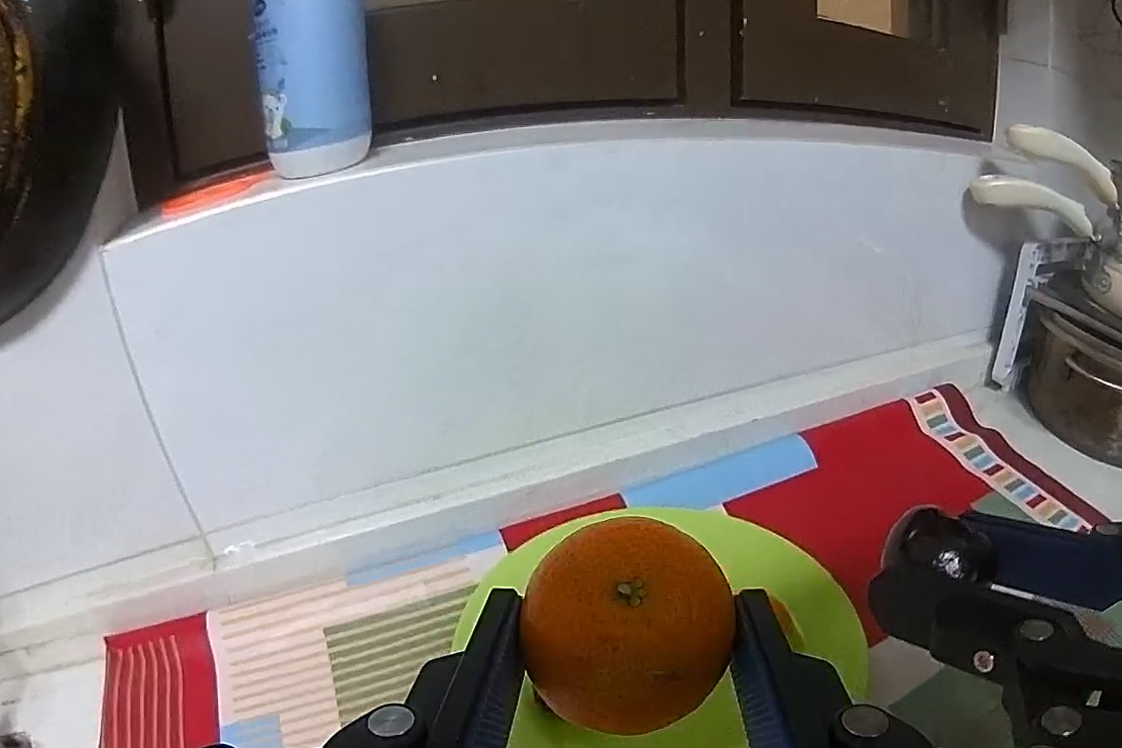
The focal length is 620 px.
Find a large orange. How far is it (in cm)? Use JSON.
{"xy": [631, 607], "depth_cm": 9.7}
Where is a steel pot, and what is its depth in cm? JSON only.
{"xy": [1101, 397], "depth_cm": 44.5}
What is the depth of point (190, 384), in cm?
27.3
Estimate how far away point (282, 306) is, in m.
0.281
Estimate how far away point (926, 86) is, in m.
0.463
